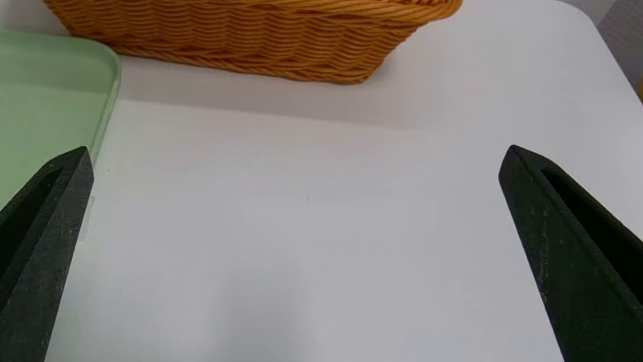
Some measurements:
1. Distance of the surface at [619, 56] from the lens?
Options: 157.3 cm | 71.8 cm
157.3 cm
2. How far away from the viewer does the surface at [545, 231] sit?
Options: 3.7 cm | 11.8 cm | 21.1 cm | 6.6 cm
11.8 cm
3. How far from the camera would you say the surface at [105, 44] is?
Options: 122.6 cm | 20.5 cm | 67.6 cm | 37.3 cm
37.3 cm
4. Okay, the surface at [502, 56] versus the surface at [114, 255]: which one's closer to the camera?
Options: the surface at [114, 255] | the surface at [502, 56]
the surface at [114, 255]
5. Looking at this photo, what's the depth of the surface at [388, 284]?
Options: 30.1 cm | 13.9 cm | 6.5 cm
30.1 cm
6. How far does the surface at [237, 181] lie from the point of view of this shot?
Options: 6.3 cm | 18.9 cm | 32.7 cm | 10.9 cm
32.7 cm
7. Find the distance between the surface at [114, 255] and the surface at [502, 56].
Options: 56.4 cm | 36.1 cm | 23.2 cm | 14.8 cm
36.1 cm
